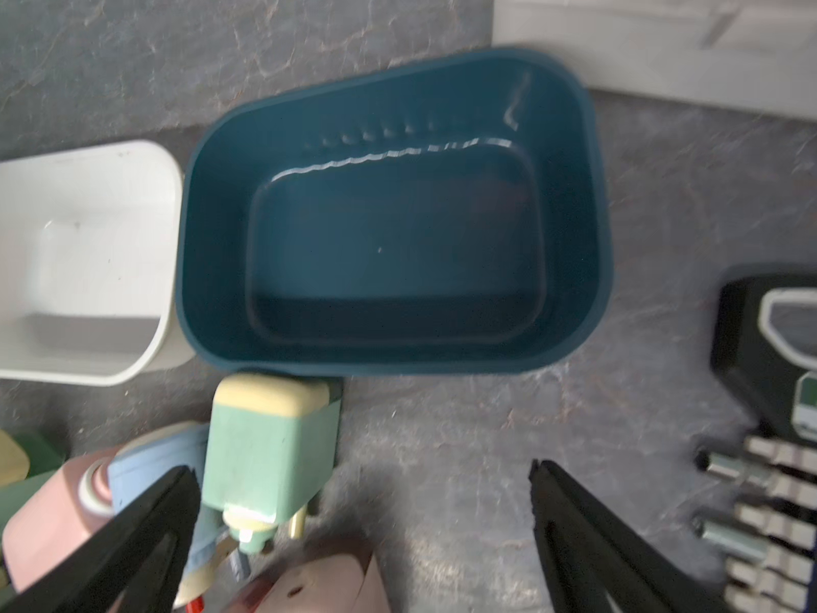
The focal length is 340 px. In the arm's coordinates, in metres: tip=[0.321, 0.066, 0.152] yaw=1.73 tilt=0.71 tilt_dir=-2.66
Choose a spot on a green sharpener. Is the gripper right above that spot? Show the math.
Green sharpener: pixel (269, 450)
Spot straight below the gripper: (417, 422)
Error right in the picture ≈ -0.067 m
Error up in the picture ≈ -0.006 m
Picture right, in the arm's axes = (cos(yaw), sin(yaw)) = (cos(1.73), sin(1.73)) = (-0.159, 0.987)
Picture up, in the arm's axes = (-sin(yaw), cos(yaw)) = (-0.987, -0.159)
Move = error right * picture right + error up * picture up = -0.067 * (-0.159, 0.987) + (-0.006) * (-0.987, -0.159) = (0.017, -0.065) m
Goal = tip + move = (0.321, 0.066) + (0.017, -0.065) = (0.338, 0.001) m
Distance to move = sqrt(0.017^2 + (-0.065)^2) = 0.067 m
Lined up (within 0.02 m)? 0.067 >= 0.02, so no
